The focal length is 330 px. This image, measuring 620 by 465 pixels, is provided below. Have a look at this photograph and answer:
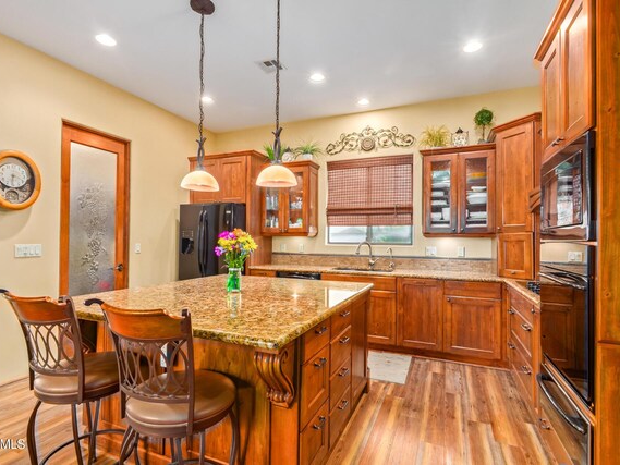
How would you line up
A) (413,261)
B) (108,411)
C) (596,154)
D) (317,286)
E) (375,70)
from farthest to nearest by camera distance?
(413,261), (375,70), (317,286), (108,411), (596,154)

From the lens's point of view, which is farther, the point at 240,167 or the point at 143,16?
the point at 240,167

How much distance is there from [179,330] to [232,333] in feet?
0.69

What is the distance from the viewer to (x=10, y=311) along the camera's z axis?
293cm

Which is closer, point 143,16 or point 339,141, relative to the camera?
point 143,16

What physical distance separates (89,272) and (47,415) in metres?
1.65

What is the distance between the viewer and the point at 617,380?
52.9 inches

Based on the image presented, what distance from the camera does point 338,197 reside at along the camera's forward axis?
4.85m

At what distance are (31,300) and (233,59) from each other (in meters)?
2.83

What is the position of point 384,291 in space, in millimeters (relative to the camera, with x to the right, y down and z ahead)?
(846, 679, 3889)

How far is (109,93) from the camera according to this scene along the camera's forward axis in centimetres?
382

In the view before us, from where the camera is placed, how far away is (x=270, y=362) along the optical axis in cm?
133

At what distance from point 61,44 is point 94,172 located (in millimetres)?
1293

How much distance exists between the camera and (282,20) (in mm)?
2736

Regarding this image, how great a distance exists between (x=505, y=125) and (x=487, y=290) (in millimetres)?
1687

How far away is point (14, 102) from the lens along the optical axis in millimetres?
2958

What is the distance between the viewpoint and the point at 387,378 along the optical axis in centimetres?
320

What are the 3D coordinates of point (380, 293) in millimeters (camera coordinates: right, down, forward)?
(812, 706, 3901)

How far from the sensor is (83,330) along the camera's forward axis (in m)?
1.97

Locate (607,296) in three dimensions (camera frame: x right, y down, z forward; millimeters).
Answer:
(1145, 249, 1337)

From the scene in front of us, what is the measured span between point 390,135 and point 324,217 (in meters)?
1.44

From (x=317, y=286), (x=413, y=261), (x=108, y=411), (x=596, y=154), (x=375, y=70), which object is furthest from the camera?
(x=413, y=261)

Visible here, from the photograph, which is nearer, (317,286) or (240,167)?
(317,286)
